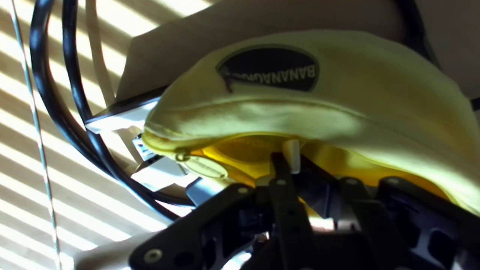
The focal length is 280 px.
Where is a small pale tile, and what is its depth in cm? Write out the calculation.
Location: (295, 156)
Edges: (290, 139), (292, 173)
Span in the image = sqrt((292 - 290)^2 + (173 - 139)^2) = 34 px
True span: about 1.8 cm
Distance = focal length * true span / span in the image = 280 * 1.8 / 34 = 14.8 cm
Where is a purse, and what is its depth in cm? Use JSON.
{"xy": [338, 71], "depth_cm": 12.6}
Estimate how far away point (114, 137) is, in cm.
21.0
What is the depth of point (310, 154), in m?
0.16
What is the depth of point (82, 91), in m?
0.18
